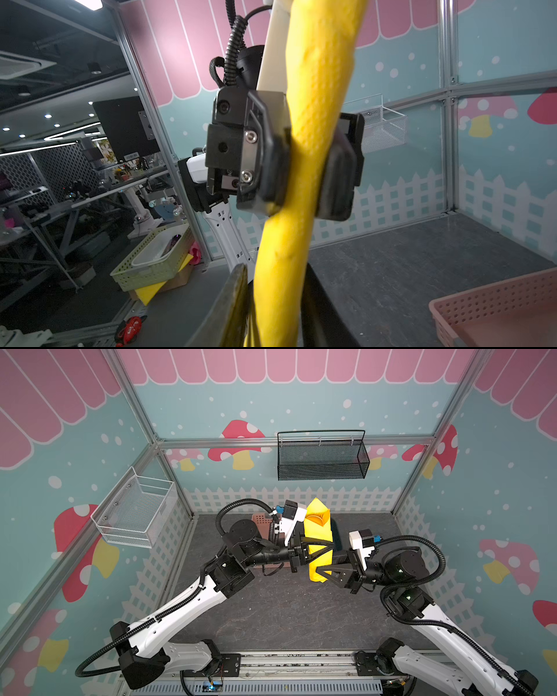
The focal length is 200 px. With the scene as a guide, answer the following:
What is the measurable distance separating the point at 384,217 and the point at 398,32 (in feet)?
2.114

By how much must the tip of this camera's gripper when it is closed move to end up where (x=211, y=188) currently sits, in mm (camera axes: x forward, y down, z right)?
(41, -36, -42)

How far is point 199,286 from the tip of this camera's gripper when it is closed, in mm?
769

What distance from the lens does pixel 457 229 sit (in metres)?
0.651

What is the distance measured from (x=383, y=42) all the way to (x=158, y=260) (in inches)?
40.81

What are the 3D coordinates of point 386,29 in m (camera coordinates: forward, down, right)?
(0.645, -0.424, 0.375)

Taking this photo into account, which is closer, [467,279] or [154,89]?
[467,279]

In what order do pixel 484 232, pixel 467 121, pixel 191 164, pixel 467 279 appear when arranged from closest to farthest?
pixel 191 164, pixel 467 279, pixel 484 232, pixel 467 121

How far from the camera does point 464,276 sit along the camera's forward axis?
503mm

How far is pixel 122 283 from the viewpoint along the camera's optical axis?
689 mm

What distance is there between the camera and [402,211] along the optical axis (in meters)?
0.803

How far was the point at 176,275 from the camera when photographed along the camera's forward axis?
2.356 ft

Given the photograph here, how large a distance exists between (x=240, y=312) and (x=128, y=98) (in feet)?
3.158

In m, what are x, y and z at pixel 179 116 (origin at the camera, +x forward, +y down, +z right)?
(0.715, -0.172, -0.345)

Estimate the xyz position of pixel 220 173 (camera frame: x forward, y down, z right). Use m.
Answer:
(0.139, 0.005, -0.038)

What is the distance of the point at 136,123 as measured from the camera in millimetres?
808

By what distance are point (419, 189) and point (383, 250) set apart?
0.309m

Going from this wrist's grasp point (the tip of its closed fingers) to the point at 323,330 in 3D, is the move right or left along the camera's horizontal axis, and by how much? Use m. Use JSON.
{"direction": "right", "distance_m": 0.016}

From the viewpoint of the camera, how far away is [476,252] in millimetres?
556

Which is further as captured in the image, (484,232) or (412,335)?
(484,232)

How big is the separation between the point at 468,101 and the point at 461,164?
8.55 inches

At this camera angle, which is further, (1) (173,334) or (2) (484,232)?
(2) (484,232)

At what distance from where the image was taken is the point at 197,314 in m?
0.605

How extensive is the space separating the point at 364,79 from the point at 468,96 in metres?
0.326

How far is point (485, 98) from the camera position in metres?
0.586

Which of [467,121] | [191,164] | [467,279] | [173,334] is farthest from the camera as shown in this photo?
[467,121]

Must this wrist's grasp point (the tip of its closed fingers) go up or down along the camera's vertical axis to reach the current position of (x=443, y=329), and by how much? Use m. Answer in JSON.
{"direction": "down", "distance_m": 0.247}
